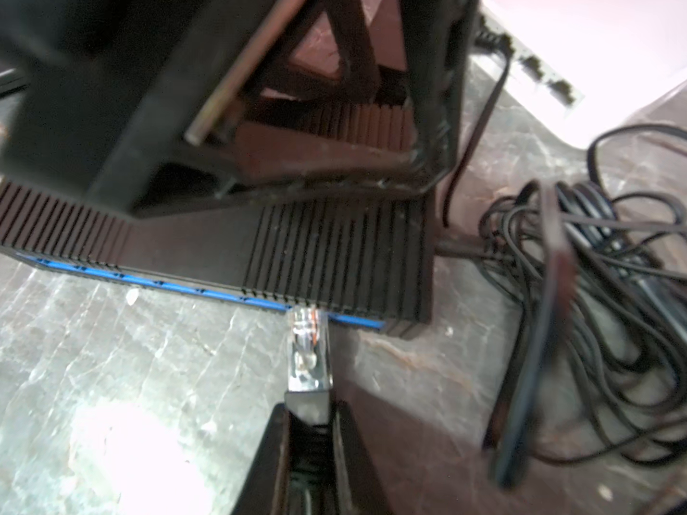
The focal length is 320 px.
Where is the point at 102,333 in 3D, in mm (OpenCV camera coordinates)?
(-85, 25, 107)

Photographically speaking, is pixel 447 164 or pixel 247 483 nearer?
pixel 247 483

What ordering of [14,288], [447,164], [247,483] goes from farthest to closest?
1. [14,288]
2. [447,164]
3. [247,483]

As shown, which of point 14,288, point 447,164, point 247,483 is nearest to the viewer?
point 247,483

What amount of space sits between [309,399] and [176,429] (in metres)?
0.05

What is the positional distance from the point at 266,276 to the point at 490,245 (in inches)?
3.06

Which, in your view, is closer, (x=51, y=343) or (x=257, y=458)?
(x=257, y=458)

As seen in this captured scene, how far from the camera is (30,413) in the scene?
98 mm

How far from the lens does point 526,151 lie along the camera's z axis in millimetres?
135

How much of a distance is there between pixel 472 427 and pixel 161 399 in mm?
96

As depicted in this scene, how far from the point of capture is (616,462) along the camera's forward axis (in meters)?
0.10

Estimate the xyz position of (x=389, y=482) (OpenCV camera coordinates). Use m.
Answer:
(0.012, 0.060, 0.099)

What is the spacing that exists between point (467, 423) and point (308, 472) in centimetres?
4.9

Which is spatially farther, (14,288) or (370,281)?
(14,288)

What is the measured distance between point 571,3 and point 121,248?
0.18m

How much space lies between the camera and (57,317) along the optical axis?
0.11 m

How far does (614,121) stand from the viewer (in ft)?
0.38

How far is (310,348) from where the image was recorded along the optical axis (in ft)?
0.30

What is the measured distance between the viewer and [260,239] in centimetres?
9.1

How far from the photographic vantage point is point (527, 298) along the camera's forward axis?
0.363 feet

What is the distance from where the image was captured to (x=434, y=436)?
10.3 centimetres

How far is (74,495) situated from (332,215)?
11.0cm

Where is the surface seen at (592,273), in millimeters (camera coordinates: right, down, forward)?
(77, 4, 113)
